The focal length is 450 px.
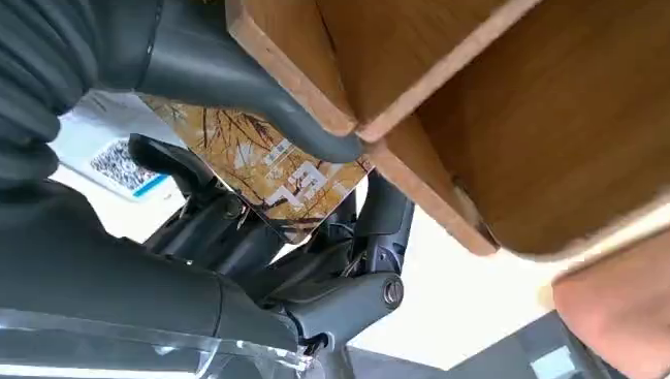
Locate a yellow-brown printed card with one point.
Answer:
(253, 162)

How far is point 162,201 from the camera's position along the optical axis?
0.207m

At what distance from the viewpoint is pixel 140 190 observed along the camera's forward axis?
19.8 cm

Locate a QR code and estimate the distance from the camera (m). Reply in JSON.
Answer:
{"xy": [119, 162], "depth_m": 0.183}

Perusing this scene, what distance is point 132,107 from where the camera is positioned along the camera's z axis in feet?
0.541

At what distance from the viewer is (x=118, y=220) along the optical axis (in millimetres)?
209

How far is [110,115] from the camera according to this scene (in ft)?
0.543
